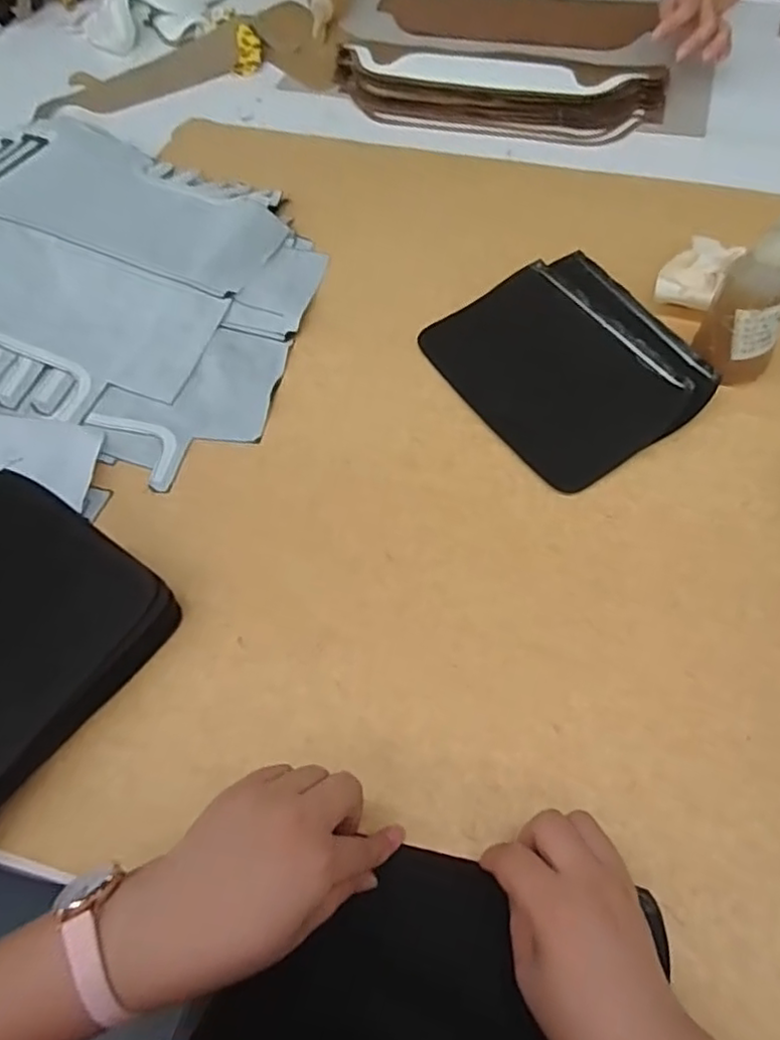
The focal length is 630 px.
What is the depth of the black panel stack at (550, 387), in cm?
55.3
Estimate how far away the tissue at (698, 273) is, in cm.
59.3
